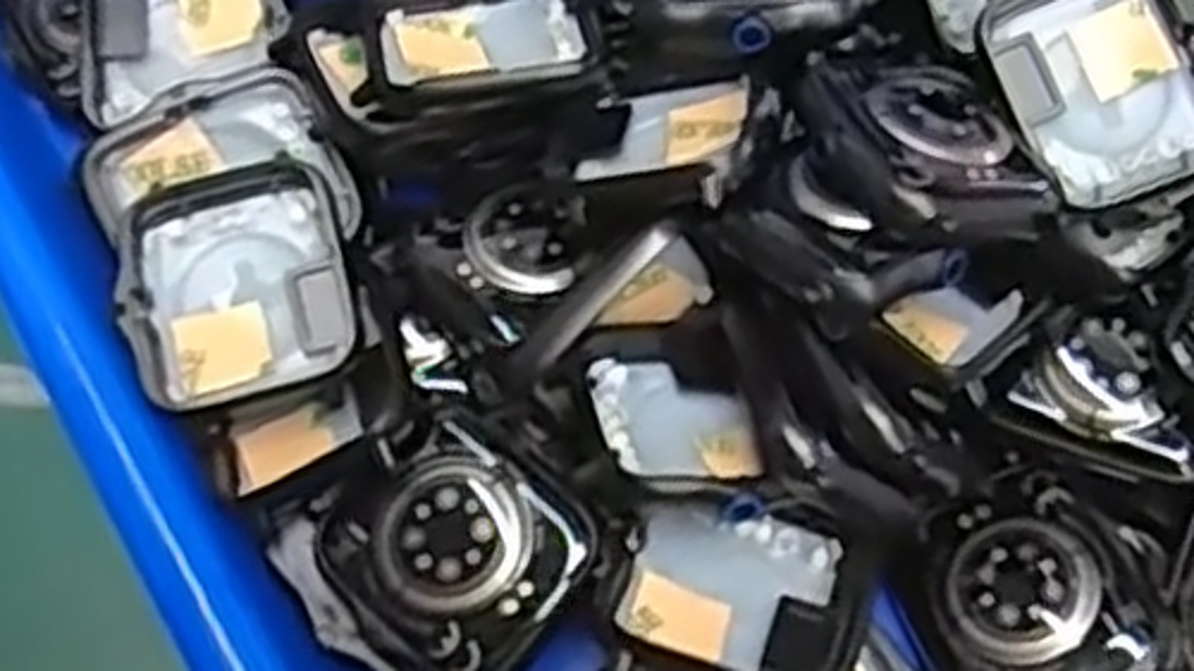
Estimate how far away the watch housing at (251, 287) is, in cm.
27.6
